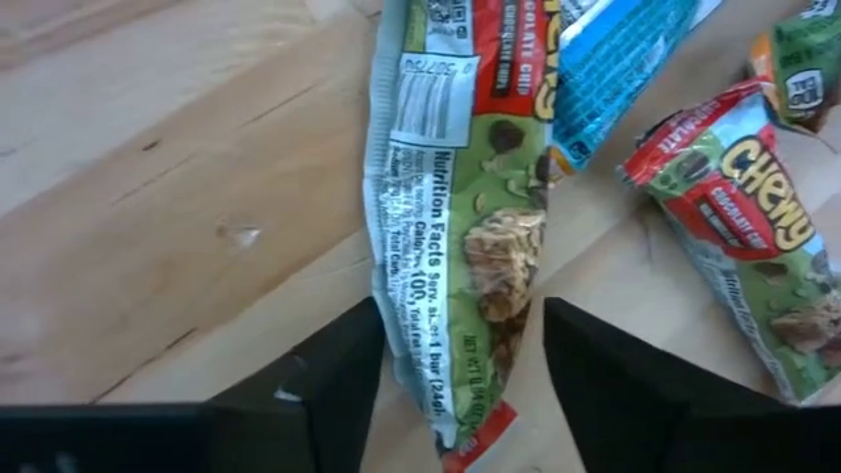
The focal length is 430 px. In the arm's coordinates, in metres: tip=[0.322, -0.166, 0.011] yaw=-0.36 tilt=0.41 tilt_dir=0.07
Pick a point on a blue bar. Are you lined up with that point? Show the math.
Blue bar: at (613, 59)
Spot straight below the gripper: (463, 315)
Gap right in the picture ≈ 0.032 m
Gap up in the picture ≈ 0.061 m
Picture right, in the arm's axes = (cos(yaw), sin(yaw)) = (cos(-0.36), sin(-0.36)) = (0.936, -0.352)
Picture up, in the arm's axes = (-sin(yaw), cos(yaw)) = (0.352, 0.936)
Move = gap right * picture right + gap up * picture up = 0.032 * (0.936, -0.352) + 0.061 * (0.352, 0.936) = (0.051, 0.046) m
Goal = tip + move = (0.322, -0.166) + (0.051, 0.046) = (0.373, -0.120) m
Length of the move = sqrt(0.051^2 + 0.046^2) = 0.069 m
Lined up (within 0.02 m)? 0.069 >= 0.02, so no
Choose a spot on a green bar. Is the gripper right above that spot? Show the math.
Green bar: at (460, 225)
Spot straight below the gripper: (463, 315)
Gap right in the picture ≈ -0.006 m
Gap up in the picture ≈ 0.024 m
Picture right, in the arm's axes = (cos(yaw), sin(yaw)) = (cos(-0.36), sin(-0.36)) = (0.936, -0.352)
Picture up, in the arm's axes = (-sin(yaw), cos(yaw)) = (0.352, 0.936)
Move = gap right * picture right + gap up * picture up = -0.006 * (0.936, -0.352) + 0.024 * (0.352, 0.936) = (0.003, 0.025) m
Goal = tip + move = (0.322, -0.166) + (0.003, 0.025) = (0.325, -0.141) m
Length of the move = sqrt(0.003^2 + 0.025^2) = 0.025 m
Lined up (within 0.02 m)? 0.025 >= 0.02, so no
